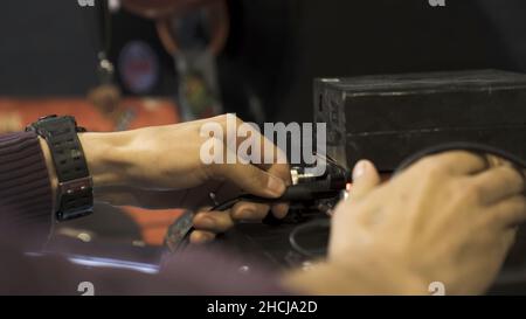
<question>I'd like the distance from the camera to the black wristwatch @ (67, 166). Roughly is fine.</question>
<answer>67 cm</answer>
